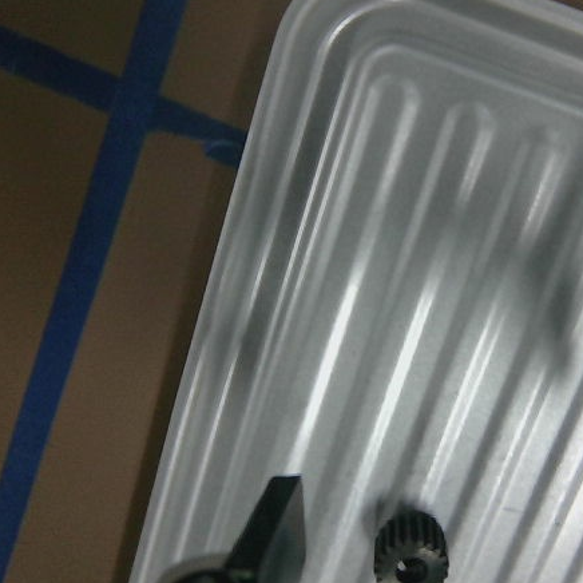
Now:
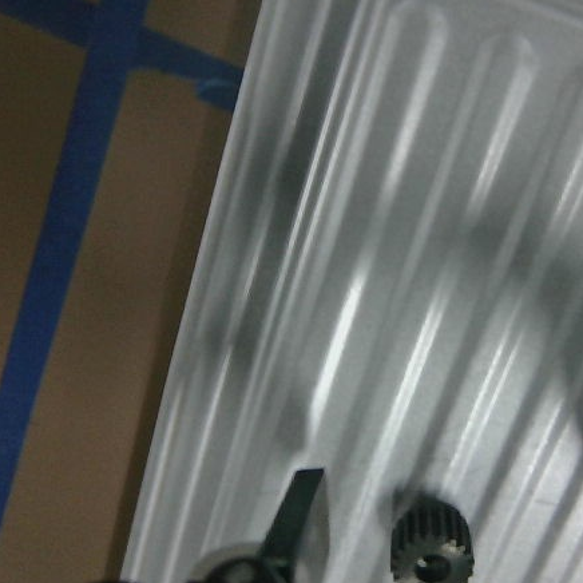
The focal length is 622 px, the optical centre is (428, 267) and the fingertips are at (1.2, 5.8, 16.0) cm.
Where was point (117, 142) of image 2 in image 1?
[134, 192]
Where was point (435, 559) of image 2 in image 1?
[413, 562]
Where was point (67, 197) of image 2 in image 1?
[88, 240]
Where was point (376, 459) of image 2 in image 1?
[361, 472]
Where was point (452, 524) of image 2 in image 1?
[429, 530]
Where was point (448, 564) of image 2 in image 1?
[425, 567]
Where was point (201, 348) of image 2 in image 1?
[213, 346]
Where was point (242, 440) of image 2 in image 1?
[242, 450]
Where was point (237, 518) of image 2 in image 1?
[234, 527]
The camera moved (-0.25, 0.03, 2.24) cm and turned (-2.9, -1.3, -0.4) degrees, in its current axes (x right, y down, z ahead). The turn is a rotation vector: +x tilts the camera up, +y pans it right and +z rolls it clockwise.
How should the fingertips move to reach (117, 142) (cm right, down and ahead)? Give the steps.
Same point in image 1: (134, 192)
Lens distortion: small
Without the rotation = (134, 192) rotated by (2.9, 1.3, 0.4) degrees = (150, 159)
Disparity in x = 150 - 117 = 33 px
Pixels from centre = 150 - 428 = -278 px
Depth = (focal length × move right - pixels from centre × move ahead) / disparity = (622 × (-0.25) - (-278) × 2.24) / 33 = (-155.5 - (-622.72)) / 33 = 467.22 / 33 = 14.2 cm
Right of the camera = (x - centre x) × depth / focal length = (117 - 428) × 14.2 / 622 = -7.1 cm
Down from the camera = (y - centre y) × depth / focal length = (142 - 267) × 14.2 / 622 = -2.9 cm
From the fingertips = (right, down, depth) - fingertips = (-7.1, -2.9, 14.2) - (1.2, 5.8, 16.0) = (-8.3, -8.7, -1.8) cm
Between the fingers? no
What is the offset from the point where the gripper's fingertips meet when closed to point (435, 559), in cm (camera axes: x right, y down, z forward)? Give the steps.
Same point in image 1: (413, 562)
Lens distortion: small
Without the rotation = (413, 562) rotated by (2.9, 1.3, 0.4) degrees = (425, 524)
Disparity in y = 524 - 559 = -35 px
Pixels from centre = 524 - 267 = 257 px
Depth = (focal length × move down - pixels from centre × move ahead) / disparity = (622 × 0.03 - 257 × 2.24) / (-35) = (18.66 - 575.68) / (-35) = -557.02 / (-35) = 15.9 cm
Right of the camera = (x - centre x) × depth / focal length = (435 - 428) × 15.9 / 622 = 0.2 cm
Down from the camera = (y - centre y) × depth / focal length = (559 - 267) × 15.9 / 622 = 7.5 cm
From the fingertips = (right, down, depth) - fingertips = (0.2, 7.5, 15.9) - (1.2, 5.8, 16.0) = (-1.0, 1.7, -0.1) cm
Between the fingers? maybe
